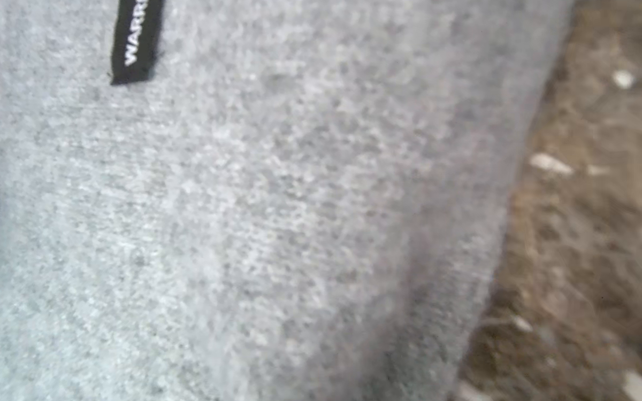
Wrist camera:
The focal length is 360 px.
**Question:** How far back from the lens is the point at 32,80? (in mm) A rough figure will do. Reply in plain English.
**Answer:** Somewhere near 128 millimetres.

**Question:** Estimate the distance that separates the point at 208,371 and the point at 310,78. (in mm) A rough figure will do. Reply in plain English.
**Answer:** Best guess: 70 millimetres.

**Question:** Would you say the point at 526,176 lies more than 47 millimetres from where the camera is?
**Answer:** Yes

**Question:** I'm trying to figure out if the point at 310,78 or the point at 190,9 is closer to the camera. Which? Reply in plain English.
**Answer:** The point at 310,78 sits closer.

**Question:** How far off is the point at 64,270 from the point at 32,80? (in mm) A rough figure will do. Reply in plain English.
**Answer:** Straight line: 71 millimetres.

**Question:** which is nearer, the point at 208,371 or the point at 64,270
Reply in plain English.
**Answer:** The point at 208,371, it seems.

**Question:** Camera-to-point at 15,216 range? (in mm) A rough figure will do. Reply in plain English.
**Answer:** Approximately 131 millimetres.

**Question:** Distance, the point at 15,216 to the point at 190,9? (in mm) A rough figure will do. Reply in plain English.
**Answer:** Looks like 111 millimetres.

